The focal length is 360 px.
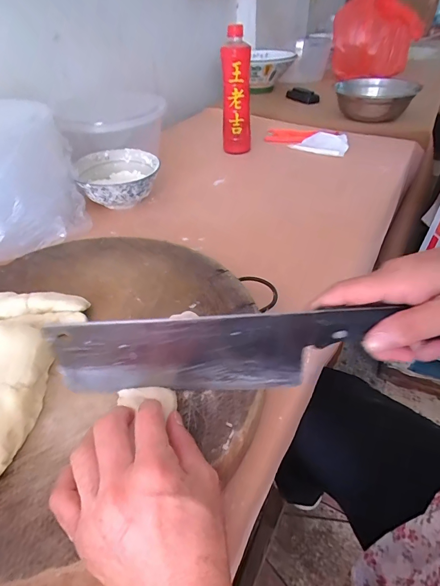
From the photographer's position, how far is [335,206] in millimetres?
902

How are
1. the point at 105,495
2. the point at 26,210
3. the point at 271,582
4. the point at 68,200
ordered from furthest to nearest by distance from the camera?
1. the point at 271,582
2. the point at 68,200
3. the point at 26,210
4. the point at 105,495

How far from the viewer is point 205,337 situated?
0.801ft

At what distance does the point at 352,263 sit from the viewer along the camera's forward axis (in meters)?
1.02

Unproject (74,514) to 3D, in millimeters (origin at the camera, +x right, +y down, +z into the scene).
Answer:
(-83, 127, 204)

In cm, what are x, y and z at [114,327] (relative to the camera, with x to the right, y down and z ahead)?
(-7.0, 2.3, 23.6)

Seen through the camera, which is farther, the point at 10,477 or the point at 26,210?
the point at 26,210

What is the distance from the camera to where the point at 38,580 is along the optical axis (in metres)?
0.20

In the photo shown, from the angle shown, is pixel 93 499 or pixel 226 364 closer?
pixel 93 499

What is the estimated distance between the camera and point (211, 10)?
1070 mm

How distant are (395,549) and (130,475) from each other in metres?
0.30

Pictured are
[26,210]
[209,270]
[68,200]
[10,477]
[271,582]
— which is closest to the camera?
[10,477]

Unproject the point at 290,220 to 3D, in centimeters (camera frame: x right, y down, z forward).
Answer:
(18.7, -19.0, 93.8)

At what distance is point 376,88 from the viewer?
3.034ft

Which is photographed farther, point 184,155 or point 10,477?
point 184,155

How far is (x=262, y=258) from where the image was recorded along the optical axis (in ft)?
3.37

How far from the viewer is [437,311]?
0.20 m

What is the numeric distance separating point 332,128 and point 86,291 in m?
0.79

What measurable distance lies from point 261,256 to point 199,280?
2.107 ft

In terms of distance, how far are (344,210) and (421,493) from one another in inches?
26.43

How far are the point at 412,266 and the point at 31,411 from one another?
0.28 m

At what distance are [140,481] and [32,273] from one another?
0.32 metres

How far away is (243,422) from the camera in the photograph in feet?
0.88
